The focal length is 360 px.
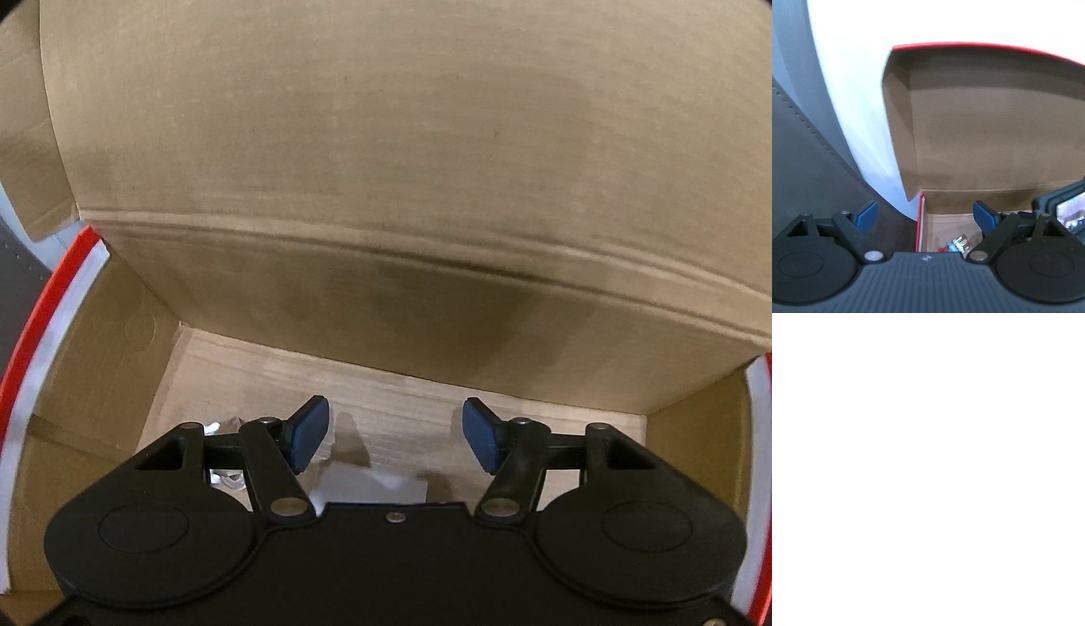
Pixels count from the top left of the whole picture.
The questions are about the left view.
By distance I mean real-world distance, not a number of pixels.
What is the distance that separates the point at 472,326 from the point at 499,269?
0.112 feet

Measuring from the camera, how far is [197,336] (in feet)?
0.647

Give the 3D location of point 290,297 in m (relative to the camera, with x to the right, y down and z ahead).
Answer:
(-0.041, -0.007, 0.135)

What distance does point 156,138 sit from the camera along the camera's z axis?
0.081 meters

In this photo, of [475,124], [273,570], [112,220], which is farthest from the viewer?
[112,220]

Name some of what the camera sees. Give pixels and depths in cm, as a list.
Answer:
- open cardboard box (121,337): 14.9 cm
- white charger (372,484): 16.2 cm

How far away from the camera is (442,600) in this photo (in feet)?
0.117

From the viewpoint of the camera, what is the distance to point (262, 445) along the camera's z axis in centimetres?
7.9

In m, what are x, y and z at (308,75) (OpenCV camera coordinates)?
(-0.019, -0.053, 0.064)

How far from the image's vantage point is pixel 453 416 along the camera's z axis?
0.173 m

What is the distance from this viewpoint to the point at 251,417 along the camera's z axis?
0.585 ft

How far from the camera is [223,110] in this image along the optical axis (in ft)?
0.238

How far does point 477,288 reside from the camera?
0.105 meters

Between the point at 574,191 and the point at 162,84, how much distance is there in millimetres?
111

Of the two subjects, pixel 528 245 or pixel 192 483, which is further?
pixel 528 245

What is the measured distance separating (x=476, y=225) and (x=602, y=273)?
38 millimetres

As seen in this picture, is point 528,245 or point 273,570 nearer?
point 273,570

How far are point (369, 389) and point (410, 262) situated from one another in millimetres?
98
